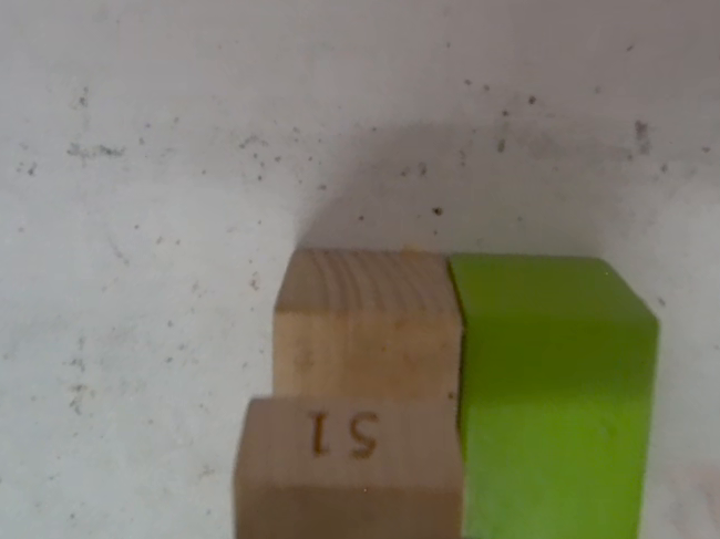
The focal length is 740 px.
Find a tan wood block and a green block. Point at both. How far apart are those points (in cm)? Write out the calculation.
Tan wood block: pixel (368, 308), depth ≈ 11.6 cm
Green block: pixel (559, 345), depth ≈ 11.3 cm
Difference across the image ≈ 3.0 cm
Depth difference = 11.6 − 11.3 = 0.3 cm
Total distance = √(difference across the image² + depth difference²) = √(3.0² + 0.3²) = 3.0 cm
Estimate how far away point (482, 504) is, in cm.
11.8
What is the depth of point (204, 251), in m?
0.14
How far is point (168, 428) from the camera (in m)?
0.15
